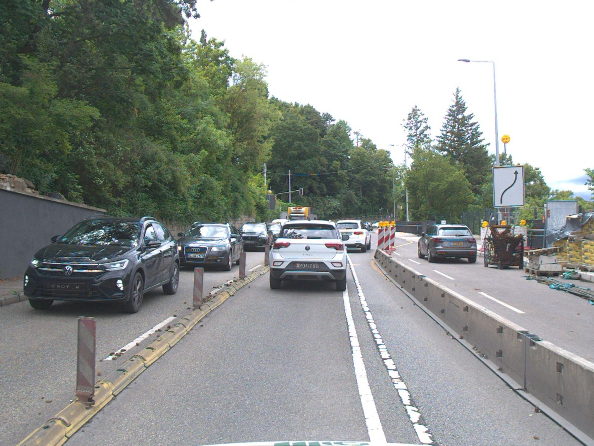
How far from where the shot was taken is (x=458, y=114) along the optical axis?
7982 centimetres

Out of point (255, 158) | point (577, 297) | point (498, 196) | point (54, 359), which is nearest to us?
point (54, 359)

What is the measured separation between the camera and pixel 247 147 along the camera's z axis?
4663 centimetres

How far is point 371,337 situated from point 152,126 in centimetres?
2384

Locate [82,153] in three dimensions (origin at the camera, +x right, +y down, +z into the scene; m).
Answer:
(-7.27, -2.24, 20.26)

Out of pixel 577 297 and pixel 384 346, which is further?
pixel 577 297

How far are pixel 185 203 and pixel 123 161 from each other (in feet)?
17.8

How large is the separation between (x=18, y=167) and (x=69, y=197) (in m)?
2.30

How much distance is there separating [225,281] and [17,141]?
6.69 meters

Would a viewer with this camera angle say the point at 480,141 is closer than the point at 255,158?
No

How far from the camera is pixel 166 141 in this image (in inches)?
1174

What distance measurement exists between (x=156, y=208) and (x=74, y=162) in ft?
15.8

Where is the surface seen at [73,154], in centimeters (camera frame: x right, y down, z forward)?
(-799, -234, 2129)

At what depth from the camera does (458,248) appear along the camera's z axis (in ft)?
73.7

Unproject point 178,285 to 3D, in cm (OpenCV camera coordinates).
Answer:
(-250, 126, 1259)

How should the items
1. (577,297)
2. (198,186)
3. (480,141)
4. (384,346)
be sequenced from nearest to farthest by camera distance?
(384,346) < (577,297) < (198,186) < (480,141)

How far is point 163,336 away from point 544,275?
13138 millimetres

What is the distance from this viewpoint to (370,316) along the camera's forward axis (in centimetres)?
1001

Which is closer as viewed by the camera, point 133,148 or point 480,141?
point 133,148

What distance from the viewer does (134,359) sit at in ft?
20.5

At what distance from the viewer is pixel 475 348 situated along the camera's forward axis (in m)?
7.42

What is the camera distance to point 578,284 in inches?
593

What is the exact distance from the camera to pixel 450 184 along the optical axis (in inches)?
2342
